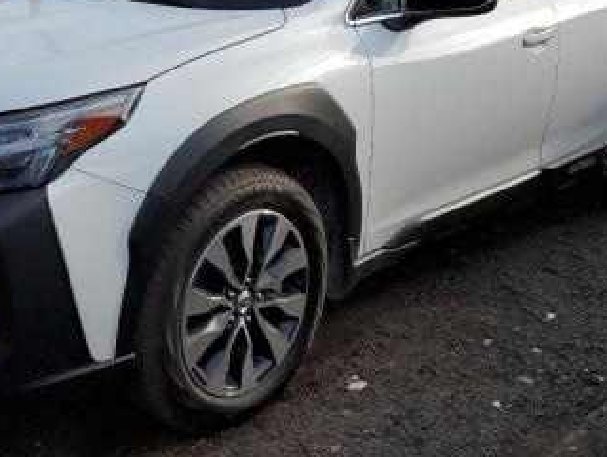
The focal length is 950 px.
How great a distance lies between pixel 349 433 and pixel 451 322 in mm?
953

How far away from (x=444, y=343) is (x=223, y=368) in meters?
1.13

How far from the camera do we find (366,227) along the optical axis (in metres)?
3.22

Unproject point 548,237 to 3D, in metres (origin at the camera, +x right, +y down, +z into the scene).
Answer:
(1.19, 0.03, 4.82)

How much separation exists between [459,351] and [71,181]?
1.84 metres

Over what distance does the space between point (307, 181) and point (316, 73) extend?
37 cm

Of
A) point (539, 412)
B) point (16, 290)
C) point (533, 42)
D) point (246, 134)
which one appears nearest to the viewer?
point (16, 290)

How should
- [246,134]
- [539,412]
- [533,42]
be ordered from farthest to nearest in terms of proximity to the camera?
[533,42] > [539,412] > [246,134]

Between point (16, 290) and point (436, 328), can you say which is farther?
point (436, 328)

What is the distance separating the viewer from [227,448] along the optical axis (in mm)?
2897

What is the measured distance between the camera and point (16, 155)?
2.22 meters

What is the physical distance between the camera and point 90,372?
2419mm

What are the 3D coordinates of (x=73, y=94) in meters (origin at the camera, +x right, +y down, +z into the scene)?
(-0.58, -0.34, 2.33)

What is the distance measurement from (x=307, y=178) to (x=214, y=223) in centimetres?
55

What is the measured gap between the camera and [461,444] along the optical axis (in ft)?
9.88

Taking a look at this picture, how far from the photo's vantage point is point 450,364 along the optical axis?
350 centimetres

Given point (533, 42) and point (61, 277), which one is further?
point (533, 42)

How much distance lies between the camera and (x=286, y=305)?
2948mm

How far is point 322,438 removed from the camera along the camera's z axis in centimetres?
299

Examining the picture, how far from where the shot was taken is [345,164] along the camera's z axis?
9.91ft

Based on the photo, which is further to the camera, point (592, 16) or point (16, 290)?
point (592, 16)

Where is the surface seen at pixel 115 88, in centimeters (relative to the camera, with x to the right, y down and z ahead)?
(-48, -36, 239)

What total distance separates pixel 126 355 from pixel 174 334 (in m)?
0.15
